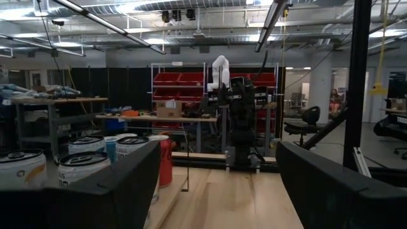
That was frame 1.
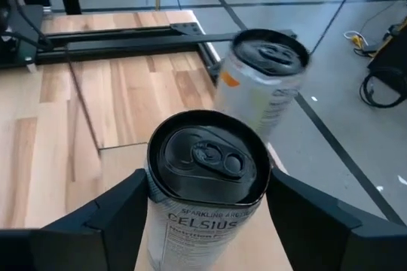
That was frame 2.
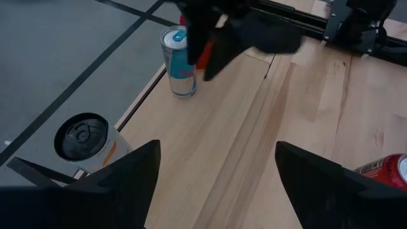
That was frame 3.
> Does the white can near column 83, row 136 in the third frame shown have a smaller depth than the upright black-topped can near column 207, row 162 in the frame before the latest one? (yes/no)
no
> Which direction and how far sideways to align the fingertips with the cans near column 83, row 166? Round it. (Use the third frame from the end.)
left 0.15m
